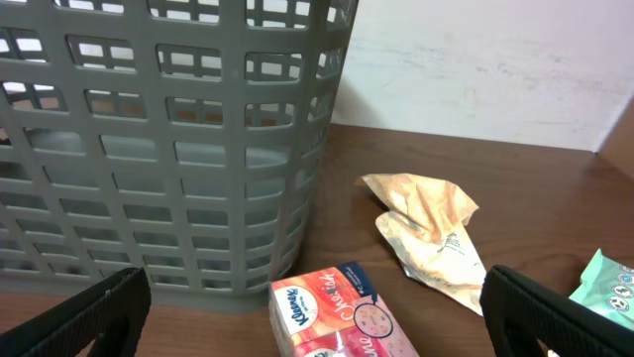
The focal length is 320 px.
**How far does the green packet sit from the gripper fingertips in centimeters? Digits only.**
33.4

